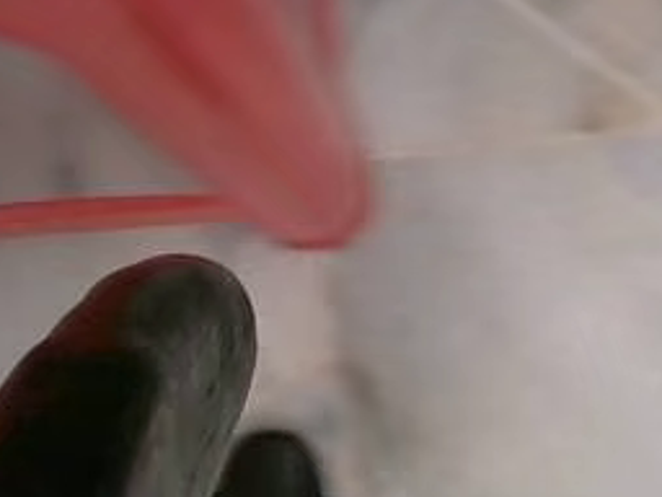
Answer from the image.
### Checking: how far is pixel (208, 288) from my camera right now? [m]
0.096m

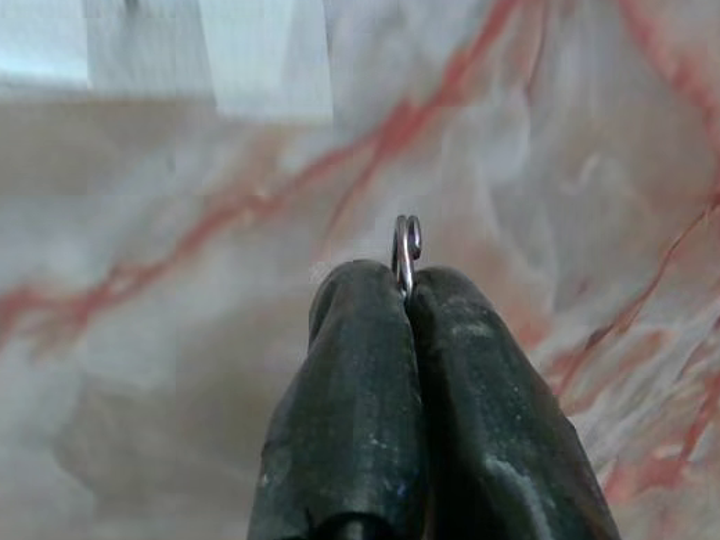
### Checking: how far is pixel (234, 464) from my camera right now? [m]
0.215m

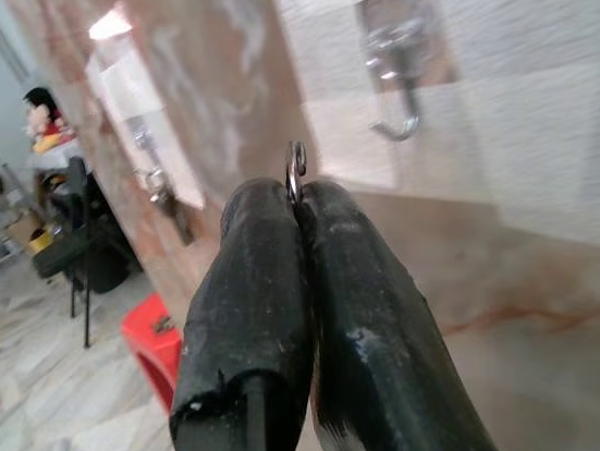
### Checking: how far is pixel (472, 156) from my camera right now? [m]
0.117m

